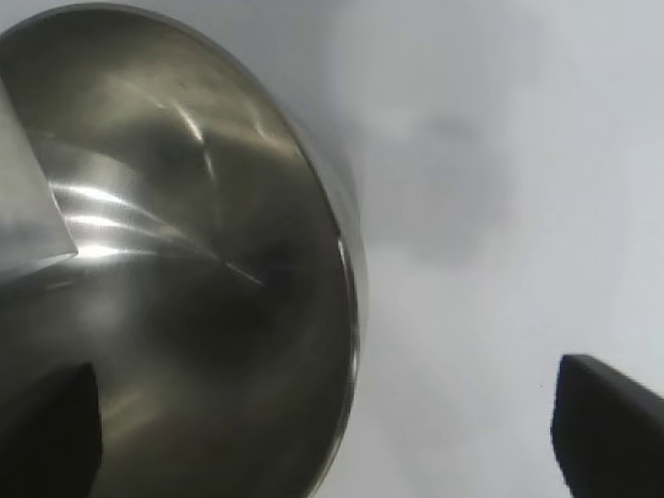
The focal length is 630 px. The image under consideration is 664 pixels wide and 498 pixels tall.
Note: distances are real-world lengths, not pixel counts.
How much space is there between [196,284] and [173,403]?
53mm

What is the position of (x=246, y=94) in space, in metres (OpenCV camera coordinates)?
(-0.034, -0.061, 0.248)

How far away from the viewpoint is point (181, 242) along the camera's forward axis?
0.28m

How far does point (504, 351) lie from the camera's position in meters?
0.25

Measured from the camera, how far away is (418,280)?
262 mm

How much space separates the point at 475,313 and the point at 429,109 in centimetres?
8.5

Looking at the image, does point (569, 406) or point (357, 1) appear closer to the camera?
point (569, 406)

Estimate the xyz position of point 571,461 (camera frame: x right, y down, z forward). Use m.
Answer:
(0.043, 0.039, 0.117)

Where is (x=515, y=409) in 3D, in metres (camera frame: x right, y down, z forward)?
(0.072, 0.063, 0.252)

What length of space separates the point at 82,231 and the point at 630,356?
0.757 ft

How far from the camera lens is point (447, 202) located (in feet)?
0.84

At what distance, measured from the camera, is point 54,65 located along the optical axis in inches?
8.88

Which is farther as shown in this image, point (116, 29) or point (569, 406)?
point (116, 29)

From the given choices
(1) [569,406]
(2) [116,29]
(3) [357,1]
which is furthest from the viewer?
(3) [357,1]

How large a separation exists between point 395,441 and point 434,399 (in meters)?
0.03

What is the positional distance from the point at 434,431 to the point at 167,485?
108 millimetres

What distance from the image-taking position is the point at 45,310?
0.885 ft

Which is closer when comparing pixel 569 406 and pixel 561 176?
pixel 569 406

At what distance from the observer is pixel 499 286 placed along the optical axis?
251mm

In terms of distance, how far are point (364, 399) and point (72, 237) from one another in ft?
0.48

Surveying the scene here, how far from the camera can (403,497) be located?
27.0cm

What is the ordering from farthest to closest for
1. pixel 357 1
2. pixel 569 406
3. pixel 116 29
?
pixel 357 1
pixel 116 29
pixel 569 406

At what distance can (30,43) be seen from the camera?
0.696 feet
